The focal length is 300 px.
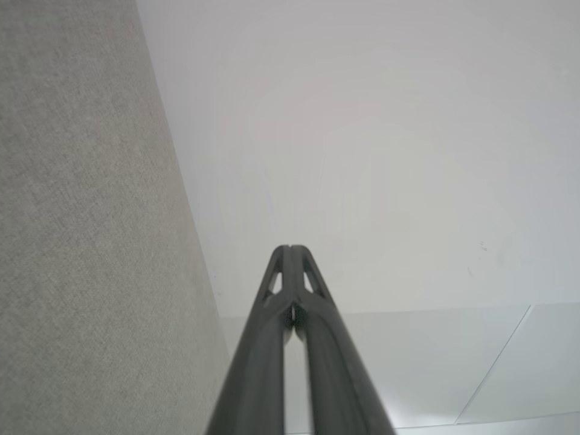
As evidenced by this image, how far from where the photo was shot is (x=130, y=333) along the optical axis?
0.844 feet

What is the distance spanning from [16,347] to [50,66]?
16.5cm

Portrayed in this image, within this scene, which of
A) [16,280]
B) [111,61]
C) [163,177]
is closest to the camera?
[16,280]

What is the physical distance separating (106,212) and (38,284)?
75 mm

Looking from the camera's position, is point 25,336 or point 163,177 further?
point 163,177

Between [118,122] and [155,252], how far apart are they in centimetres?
13.0

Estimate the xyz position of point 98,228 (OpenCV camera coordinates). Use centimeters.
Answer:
(-14.2, 0.8, 21.8)

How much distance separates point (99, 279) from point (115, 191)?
2.79 inches

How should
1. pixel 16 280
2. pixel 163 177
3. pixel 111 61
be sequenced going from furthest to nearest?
1. pixel 163 177
2. pixel 111 61
3. pixel 16 280

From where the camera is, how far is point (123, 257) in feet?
0.816

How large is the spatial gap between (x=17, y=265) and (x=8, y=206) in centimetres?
3.1

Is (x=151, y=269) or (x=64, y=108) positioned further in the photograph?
(x=151, y=269)

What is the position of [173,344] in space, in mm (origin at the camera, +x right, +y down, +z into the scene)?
(-136, 147, 346)

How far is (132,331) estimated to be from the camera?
0.850 feet

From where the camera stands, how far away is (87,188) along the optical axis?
20.8 centimetres

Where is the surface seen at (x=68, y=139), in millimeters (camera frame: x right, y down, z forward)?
(-145, -51, 190)

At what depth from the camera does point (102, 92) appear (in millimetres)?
229

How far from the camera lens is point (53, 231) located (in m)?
0.177

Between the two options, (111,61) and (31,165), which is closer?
(31,165)

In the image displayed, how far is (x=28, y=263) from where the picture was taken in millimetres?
159

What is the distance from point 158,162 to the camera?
32.8cm

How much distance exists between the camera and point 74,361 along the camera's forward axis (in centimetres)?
19.2

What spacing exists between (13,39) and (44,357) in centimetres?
18.0
